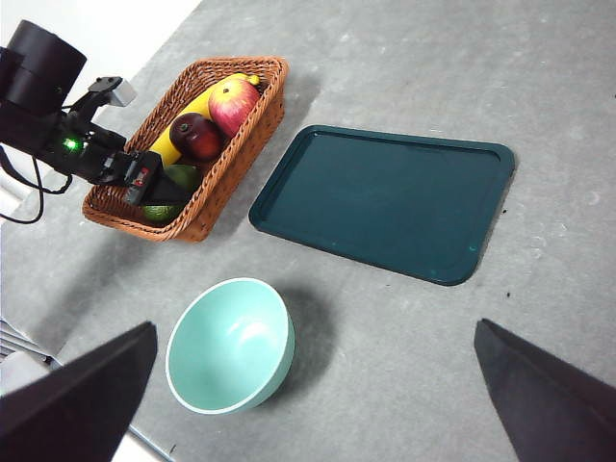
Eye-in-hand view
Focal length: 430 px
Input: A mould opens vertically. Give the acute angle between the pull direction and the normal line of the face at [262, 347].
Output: 0°
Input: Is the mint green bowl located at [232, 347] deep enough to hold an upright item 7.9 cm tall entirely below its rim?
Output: No
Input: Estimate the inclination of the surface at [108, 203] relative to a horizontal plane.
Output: 71°
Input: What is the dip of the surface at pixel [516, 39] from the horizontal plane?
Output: 0°
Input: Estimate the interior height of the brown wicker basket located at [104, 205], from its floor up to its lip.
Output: 5.0 cm
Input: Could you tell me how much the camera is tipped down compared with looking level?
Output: 50°
